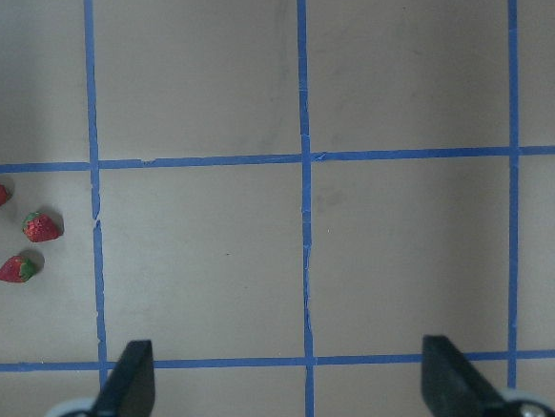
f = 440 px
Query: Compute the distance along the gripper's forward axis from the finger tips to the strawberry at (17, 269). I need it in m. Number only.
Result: 0.320
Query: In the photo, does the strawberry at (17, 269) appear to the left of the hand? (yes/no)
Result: Yes.
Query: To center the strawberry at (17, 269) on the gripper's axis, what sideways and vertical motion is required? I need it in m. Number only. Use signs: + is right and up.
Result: (-0.273, -0.064)
